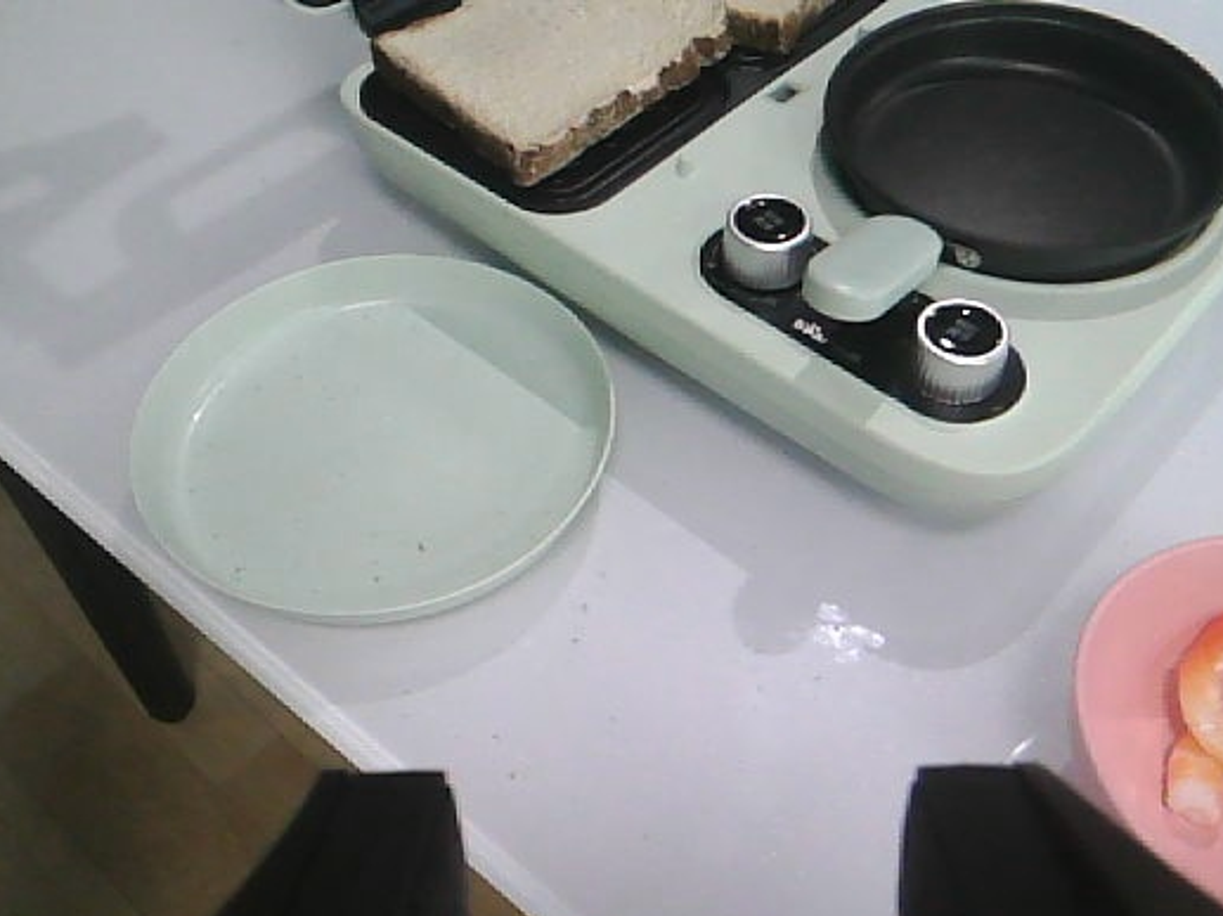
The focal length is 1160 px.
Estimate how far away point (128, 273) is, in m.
0.539
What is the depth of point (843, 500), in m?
0.458
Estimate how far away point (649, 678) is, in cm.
41.3
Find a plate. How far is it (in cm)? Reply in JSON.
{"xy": [382, 431], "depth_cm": 47.4}
